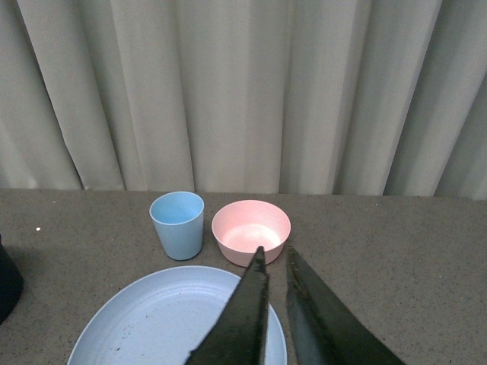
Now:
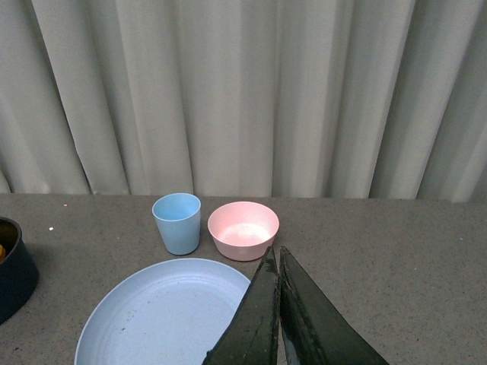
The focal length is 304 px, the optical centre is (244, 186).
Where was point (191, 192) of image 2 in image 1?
[192, 188]
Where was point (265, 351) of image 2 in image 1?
on the gripper
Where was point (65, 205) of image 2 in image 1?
[53, 202]
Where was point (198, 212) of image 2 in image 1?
[201, 214]
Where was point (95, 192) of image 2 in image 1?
[87, 188]
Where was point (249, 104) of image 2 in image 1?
[258, 92]
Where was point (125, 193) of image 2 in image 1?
[120, 189]
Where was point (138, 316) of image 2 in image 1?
[134, 334]
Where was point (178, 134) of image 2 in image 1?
[178, 126]
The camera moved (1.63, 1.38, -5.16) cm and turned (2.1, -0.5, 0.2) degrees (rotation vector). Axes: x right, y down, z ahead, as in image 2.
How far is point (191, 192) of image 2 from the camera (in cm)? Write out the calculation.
Same point in image 1: (192, 188)
Lens distortion: small
Without the rotation = (192, 188) rotated by (-2.1, 0.5, -0.2) degrees = (195, 199)
Shift in y = 199 − 192 = 7 px, too small to triangulate
Depth by eye ≈ 66.7 cm
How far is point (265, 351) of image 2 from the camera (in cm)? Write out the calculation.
Same point in image 1: it moves with the camera, so can't triangulate
Depth by eye ≈ 5.9 cm
